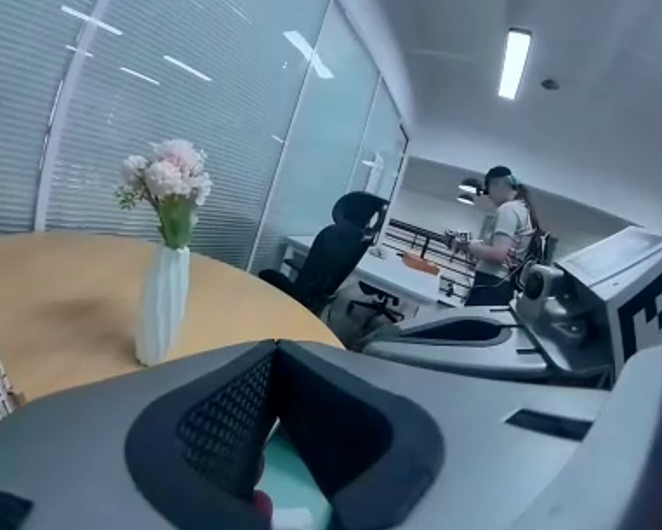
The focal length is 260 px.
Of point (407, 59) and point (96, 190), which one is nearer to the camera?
point (96, 190)

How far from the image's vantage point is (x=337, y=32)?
139.6 cm

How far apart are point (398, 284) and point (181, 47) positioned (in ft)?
5.133

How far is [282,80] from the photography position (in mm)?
1178

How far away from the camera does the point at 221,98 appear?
91.3 centimetres

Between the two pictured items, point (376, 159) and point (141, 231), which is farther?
point (376, 159)

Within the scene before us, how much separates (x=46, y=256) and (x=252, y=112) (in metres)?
1.072

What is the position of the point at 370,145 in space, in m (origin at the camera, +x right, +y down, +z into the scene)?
(0.467, -1.277, 2.659)

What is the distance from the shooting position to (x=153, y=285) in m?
0.330

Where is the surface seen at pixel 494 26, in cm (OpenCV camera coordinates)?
(206.3, -257.2, 208.8)

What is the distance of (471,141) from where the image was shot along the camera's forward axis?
382.9 centimetres

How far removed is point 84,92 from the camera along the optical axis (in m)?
0.460

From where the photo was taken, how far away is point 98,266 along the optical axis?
0.538 meters

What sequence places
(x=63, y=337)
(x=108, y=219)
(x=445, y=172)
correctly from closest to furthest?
(x=63, y=337), (x=108, y=219), (x=445, y=172)

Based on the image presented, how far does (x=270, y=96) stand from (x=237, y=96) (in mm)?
235

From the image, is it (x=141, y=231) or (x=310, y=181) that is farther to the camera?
(x=310, y=181)

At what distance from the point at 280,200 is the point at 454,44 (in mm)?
3266

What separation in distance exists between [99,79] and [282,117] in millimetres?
984

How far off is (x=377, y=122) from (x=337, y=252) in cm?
223.3

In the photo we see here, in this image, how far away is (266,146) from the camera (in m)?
1.307

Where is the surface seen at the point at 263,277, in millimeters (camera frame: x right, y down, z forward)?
(-351, 70, 1356)

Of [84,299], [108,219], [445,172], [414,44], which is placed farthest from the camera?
[445,172]

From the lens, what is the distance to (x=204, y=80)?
802 mm
